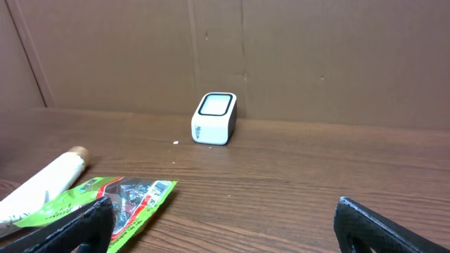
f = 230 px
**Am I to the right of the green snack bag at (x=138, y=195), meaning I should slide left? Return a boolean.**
true

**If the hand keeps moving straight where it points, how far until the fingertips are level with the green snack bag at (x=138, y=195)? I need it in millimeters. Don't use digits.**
two hundred one millimetres

